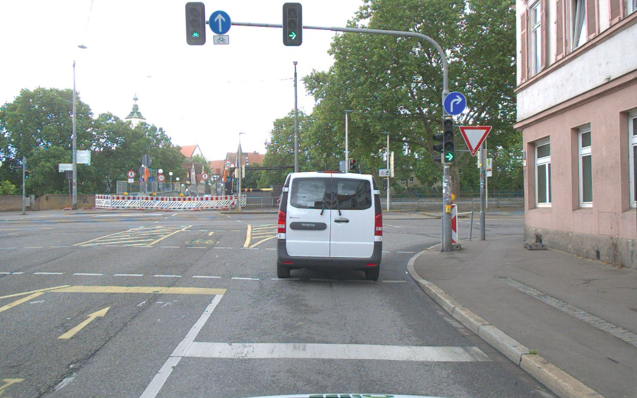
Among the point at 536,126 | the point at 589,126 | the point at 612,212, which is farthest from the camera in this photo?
the point at 536,126

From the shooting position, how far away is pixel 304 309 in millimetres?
8655

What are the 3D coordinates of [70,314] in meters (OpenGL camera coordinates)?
(-3.10, -1.39, -6.56)

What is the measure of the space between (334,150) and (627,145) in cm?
3406

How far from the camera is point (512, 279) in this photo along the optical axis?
9.48m

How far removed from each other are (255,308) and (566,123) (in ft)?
31.2

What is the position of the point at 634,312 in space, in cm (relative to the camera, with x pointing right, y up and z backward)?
(391, -140, -674)

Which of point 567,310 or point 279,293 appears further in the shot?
point 279,293

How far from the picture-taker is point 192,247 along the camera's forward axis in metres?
14.1

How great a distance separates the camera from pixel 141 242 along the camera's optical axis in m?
15.1

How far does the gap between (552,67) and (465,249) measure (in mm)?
4934

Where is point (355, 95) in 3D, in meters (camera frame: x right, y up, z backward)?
(2.29, 6.95, -38.84)

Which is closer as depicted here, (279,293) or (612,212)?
(279,293)

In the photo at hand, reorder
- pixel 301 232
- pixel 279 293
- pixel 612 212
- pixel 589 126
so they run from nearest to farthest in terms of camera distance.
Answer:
pixel 279 293 < pixel 301 232 < pixel 612 212 < pixel 589 126

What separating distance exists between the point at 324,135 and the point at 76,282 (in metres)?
37.1

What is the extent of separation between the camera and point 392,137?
45897 millimetres

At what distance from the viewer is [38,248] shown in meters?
14.0

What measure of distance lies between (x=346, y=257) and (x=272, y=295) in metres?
1.42

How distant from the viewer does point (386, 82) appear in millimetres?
38261

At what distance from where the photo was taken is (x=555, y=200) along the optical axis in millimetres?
13753

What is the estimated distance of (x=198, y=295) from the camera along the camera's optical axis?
784 centimetres

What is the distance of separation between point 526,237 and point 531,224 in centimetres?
48

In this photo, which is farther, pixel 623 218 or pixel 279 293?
pixel 623 218
